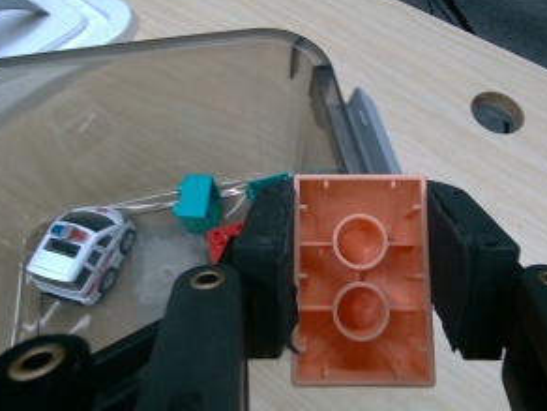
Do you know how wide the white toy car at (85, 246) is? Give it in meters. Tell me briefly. Looks like 0.048 m.
